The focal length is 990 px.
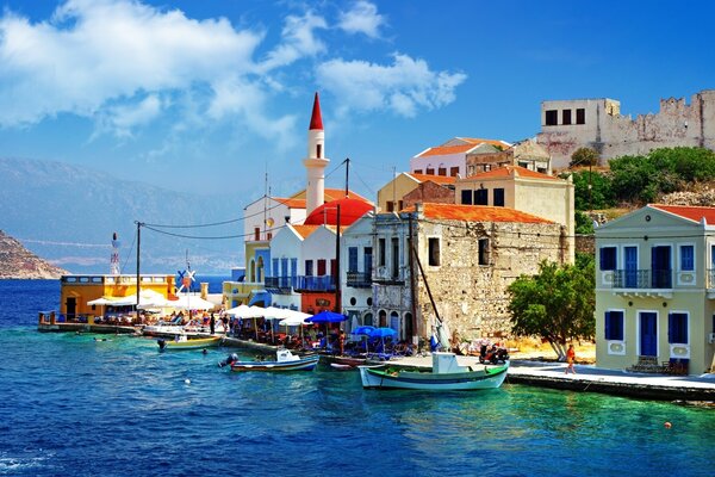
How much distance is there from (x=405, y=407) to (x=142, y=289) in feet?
131

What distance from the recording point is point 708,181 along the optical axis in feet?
234

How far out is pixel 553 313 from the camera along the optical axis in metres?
39.3

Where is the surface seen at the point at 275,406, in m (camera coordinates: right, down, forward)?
(-2.84, 5.82, 34.28)

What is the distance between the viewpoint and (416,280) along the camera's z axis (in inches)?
1764

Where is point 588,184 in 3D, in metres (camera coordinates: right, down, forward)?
(16.96, -3.99, 72.50)

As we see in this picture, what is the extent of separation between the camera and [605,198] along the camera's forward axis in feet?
238

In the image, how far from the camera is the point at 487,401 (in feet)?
111

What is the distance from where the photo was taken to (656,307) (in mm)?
35031

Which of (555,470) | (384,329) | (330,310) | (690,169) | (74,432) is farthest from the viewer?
(690,169)

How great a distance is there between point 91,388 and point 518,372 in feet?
55.9

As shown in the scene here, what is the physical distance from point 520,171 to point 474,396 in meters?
21.8

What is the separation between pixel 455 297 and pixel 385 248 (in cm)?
406

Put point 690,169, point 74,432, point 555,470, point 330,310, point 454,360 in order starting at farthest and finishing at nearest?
point 690,169 → point 330,310 → point 454,360 → point 74,432 → point 555,470

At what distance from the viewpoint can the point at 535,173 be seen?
54719mm

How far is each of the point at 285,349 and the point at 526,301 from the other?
10981 millimetres

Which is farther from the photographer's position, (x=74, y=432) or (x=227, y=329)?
(x=227, y=329)

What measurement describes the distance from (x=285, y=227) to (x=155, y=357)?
11.2m

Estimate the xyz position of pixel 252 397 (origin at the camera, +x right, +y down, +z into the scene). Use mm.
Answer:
(-3875, 5846, 36219)

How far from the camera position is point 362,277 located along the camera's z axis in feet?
159

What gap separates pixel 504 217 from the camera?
4903cm

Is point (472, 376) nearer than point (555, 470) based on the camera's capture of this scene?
No

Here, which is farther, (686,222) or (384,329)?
(384,329)
